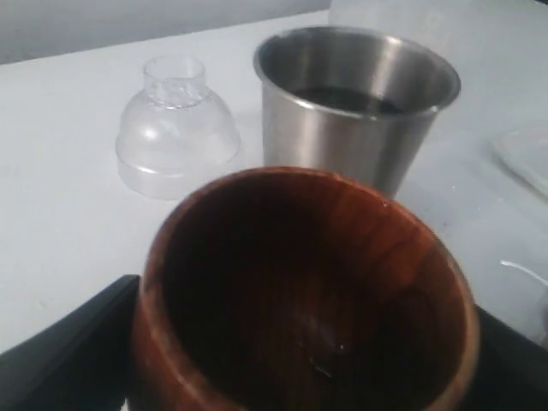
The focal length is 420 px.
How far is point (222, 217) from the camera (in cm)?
10.4
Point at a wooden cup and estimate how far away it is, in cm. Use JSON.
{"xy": [300, 300], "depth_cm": 12.9}
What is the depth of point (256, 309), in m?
0.128
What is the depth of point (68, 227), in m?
0.260
